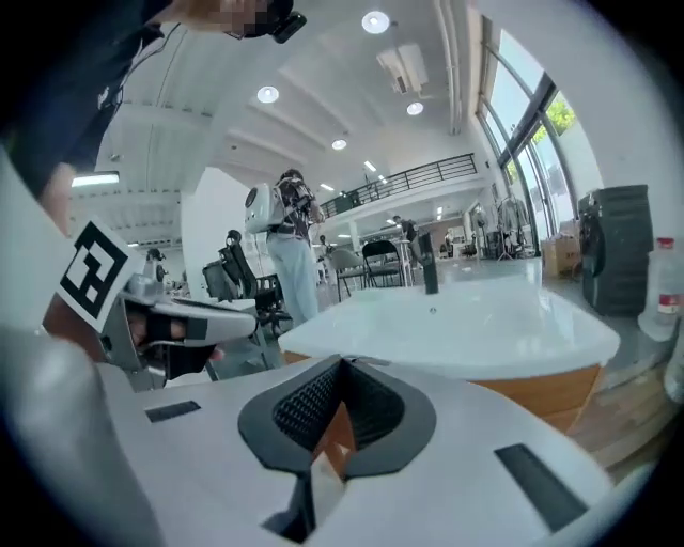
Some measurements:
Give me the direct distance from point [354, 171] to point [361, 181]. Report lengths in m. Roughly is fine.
~0.5 m
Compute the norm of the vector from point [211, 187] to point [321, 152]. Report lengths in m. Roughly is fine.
~5.3 m
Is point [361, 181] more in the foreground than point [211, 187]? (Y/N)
N
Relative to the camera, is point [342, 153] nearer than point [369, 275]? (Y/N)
N
